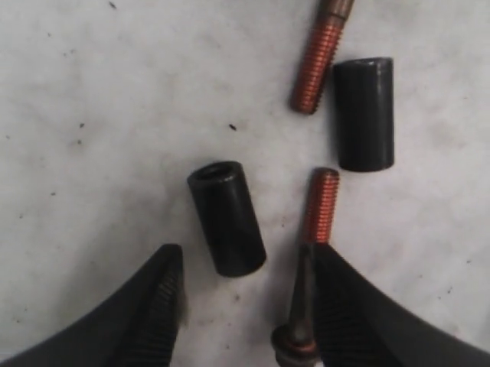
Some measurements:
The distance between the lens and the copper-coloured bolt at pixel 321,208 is 13.2 cm.
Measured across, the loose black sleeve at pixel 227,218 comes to 1.7 cm.
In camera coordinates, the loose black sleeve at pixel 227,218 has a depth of 11.8 cm.
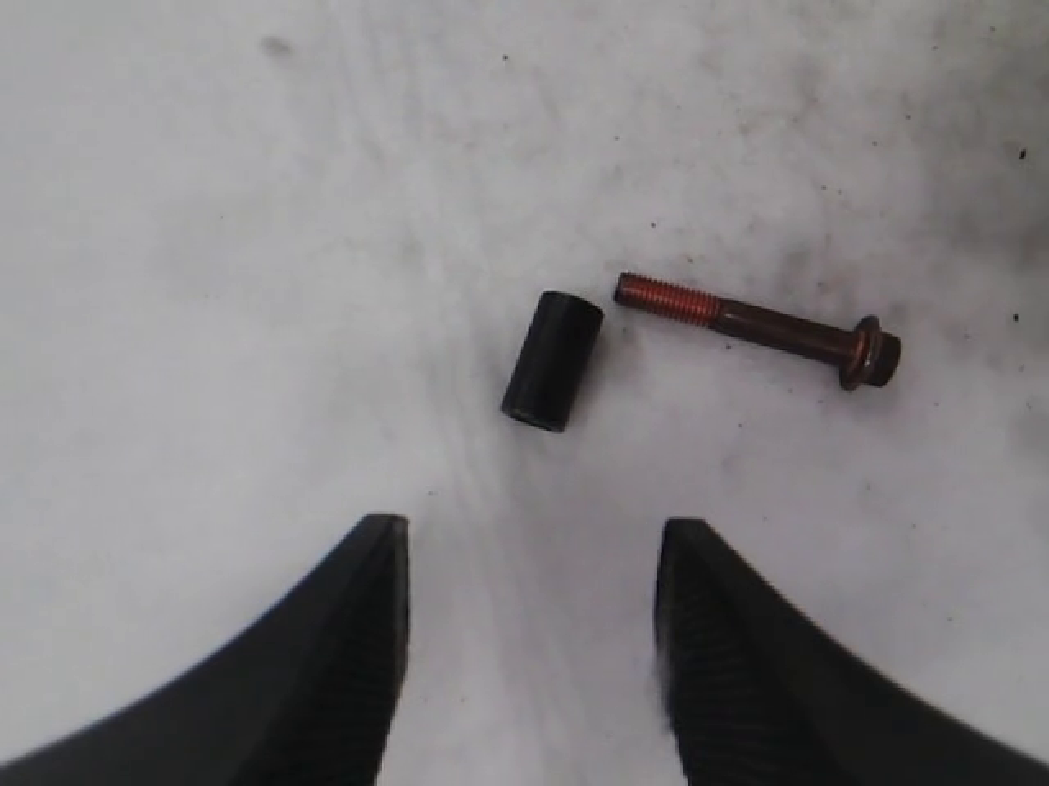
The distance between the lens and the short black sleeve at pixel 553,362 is 20.2 cm.
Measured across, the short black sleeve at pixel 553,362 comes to 1.7 cm.
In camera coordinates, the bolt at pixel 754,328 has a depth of 21.1 cm.
